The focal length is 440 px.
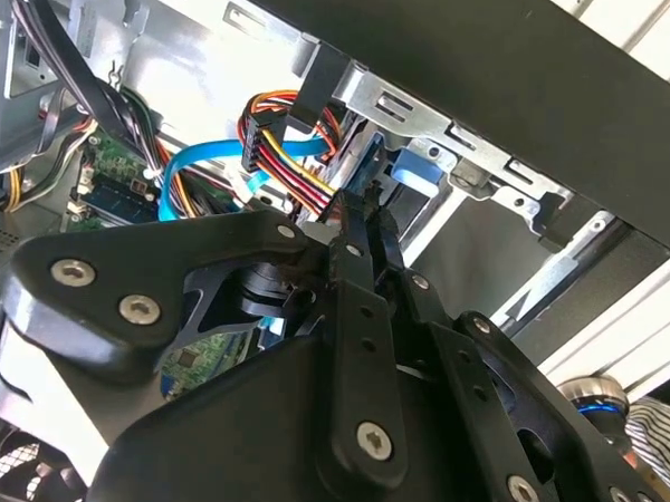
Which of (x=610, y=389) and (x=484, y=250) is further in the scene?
(x=610, y=389)

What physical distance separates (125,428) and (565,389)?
1.471ft

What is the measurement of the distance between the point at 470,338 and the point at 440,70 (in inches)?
2.77

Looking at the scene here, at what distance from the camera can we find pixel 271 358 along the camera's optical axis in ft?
0.268

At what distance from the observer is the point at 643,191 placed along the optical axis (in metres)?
0.132

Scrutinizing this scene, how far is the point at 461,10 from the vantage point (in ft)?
0.361

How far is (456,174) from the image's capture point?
157mm

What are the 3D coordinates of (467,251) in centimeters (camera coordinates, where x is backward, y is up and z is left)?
(-26.3, 0.0, -7.9)

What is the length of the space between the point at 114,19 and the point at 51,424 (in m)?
0.222

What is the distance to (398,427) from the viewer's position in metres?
0.071

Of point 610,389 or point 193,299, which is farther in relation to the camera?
point 610,389

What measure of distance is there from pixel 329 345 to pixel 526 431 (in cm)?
5.5

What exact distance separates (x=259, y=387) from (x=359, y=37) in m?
0.091

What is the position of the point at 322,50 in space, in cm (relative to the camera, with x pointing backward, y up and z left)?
(-12.1, 5.5, 0.4)

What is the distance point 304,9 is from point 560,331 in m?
0.140

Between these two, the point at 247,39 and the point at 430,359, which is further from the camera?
the point at 247,39

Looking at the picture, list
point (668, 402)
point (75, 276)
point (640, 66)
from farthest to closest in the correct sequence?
point (668, 402), point (640, 66), point (75, 276)

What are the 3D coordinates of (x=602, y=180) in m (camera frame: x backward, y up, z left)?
(-0.131, 0.021, -0.080)

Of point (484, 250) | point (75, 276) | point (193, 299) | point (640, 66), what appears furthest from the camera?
point (484, 250)

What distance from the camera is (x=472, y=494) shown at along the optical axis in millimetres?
70

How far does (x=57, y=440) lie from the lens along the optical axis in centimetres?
7.1

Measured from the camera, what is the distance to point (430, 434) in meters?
0.082

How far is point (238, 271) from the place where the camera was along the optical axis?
110 millimetres
